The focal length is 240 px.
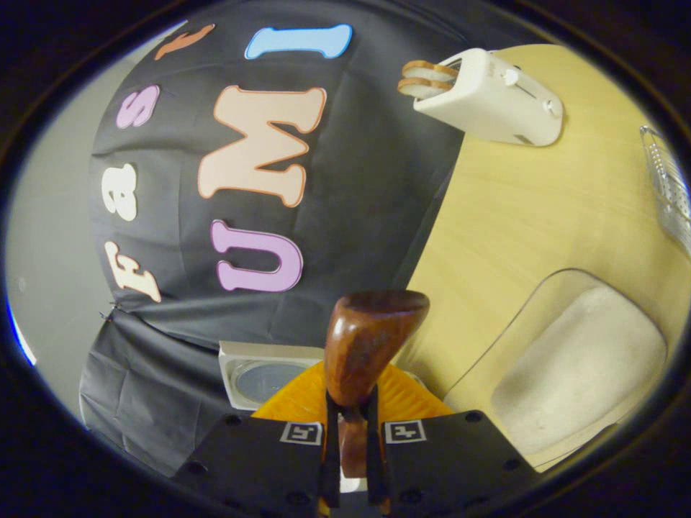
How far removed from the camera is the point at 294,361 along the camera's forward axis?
1.199ft

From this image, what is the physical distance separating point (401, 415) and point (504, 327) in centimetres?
32.7

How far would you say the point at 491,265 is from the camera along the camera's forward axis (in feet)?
1.190

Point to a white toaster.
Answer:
(489, 93)

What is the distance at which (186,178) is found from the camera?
557 mm

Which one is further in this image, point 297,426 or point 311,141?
point 311,141

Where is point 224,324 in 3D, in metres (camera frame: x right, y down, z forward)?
(-0.474, 0.285, 0.791)

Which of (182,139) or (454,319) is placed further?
(182,139)

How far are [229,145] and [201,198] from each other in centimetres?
20.3

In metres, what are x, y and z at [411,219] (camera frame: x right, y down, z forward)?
(0.193, -0.134, 0.655)

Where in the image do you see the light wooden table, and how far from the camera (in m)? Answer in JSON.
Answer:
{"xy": [524, 215], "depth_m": 0.294}

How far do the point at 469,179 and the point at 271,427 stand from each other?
1.872 ft

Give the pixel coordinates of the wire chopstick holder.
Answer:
(672, 191)

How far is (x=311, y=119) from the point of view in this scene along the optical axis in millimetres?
498

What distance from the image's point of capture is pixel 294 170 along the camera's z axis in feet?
1.882

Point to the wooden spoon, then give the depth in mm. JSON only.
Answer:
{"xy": [366, 338], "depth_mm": 71}

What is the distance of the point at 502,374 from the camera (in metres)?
0.267

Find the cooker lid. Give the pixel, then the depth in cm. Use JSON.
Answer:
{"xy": [262, 374], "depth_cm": 37.3}

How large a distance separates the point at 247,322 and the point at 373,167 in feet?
2.447

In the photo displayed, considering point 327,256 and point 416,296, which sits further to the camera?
point 327,256

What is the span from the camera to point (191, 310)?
2.467 feet

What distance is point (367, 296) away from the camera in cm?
8.0
